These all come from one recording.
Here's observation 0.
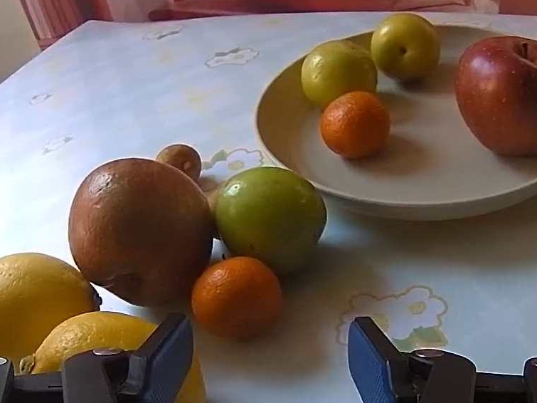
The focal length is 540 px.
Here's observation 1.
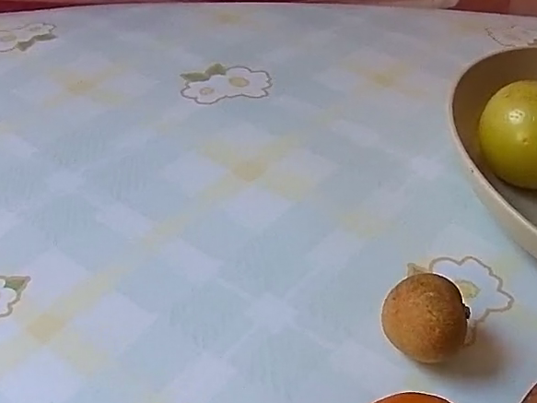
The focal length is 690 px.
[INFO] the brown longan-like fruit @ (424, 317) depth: 20.9 centimeters.
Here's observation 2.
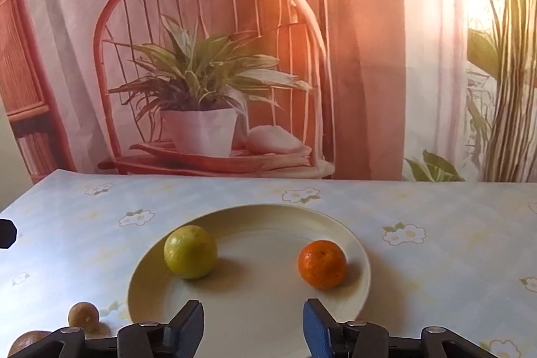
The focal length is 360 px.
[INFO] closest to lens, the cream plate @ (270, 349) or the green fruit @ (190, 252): The cream plate.
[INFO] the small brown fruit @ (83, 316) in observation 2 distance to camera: 26.8 centimeters.
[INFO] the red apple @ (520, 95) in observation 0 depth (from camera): 22.3 centimeters.
